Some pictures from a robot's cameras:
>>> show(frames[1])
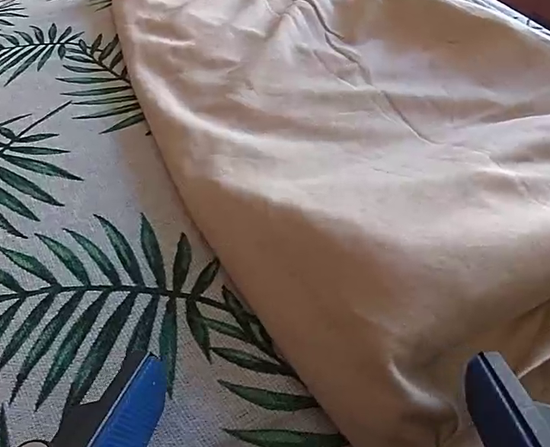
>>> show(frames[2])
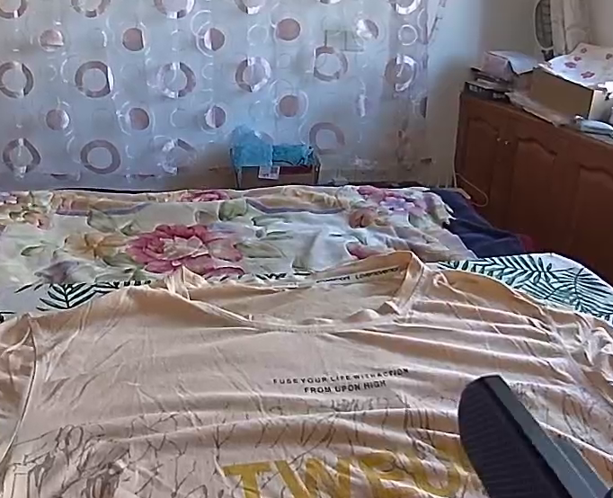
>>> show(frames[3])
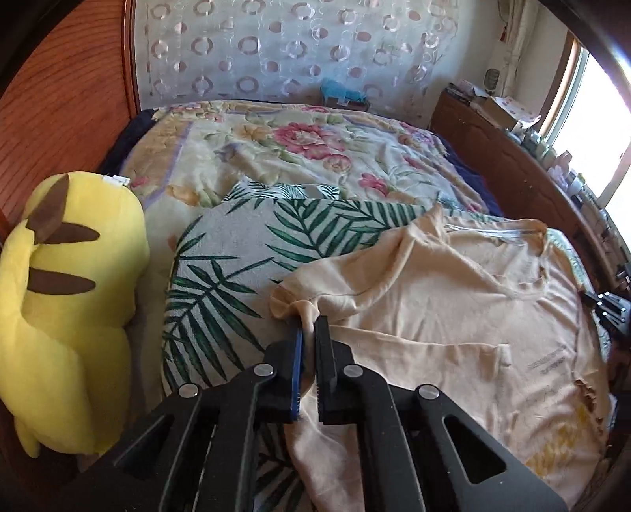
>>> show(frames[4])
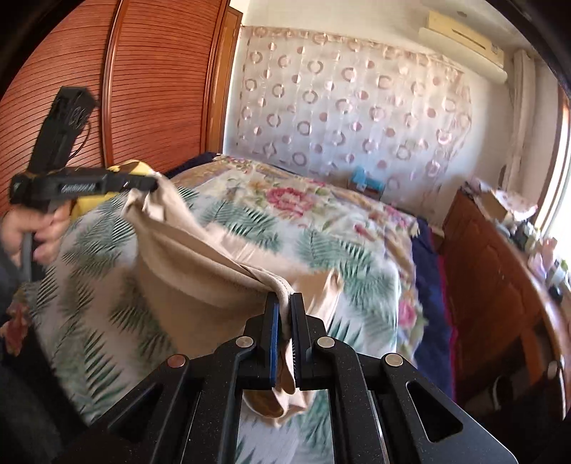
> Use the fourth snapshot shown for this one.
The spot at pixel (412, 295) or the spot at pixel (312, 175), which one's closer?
The spot at pixel (412, 295), by the look of it.
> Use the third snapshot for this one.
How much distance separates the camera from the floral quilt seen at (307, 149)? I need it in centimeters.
71.8 centimeters.
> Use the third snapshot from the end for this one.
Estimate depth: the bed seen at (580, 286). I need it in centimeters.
Roughly 58.3 centimeters from the viewpoint.
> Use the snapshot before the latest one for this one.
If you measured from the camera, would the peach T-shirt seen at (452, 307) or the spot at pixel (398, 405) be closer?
Going with the spot at pixel (398, 405).
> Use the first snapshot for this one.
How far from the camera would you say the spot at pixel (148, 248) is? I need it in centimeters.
The camera is 15.6 centimeters from the spot at pixel (148, 248).
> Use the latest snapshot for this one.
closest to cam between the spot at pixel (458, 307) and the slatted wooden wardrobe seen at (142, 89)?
The slatted wooden wardrobe seen at (142, 89), by the look of it.
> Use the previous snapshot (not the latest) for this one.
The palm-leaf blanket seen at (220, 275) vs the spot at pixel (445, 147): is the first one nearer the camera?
Yes.
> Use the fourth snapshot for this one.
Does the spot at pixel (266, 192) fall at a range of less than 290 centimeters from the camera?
Yes.
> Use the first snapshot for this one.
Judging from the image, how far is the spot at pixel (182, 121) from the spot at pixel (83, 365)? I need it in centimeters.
Roughly 10.5 centimeters in a straight line.
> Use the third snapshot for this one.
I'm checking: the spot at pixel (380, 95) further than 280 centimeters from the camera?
No.
